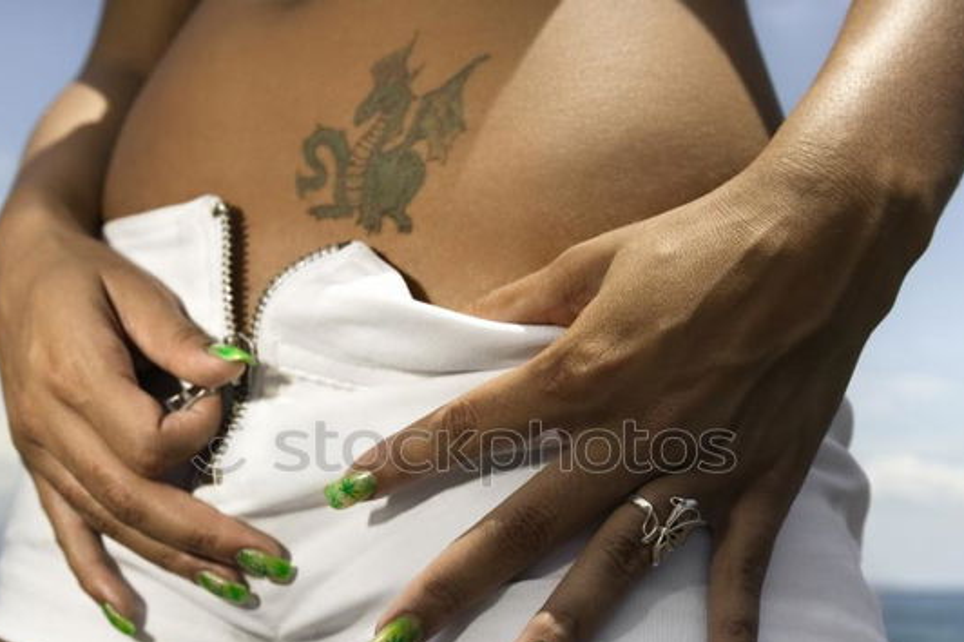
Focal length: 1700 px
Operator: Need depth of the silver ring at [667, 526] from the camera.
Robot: roughly 54.6 cm
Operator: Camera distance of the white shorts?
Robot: roughly 59.3 cm
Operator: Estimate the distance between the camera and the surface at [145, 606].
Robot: roughly 66.5 cm
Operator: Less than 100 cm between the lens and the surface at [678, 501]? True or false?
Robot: true
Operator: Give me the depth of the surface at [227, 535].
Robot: roughly 62.2 cm
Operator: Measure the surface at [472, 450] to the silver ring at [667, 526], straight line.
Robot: roughly 7.0 cm
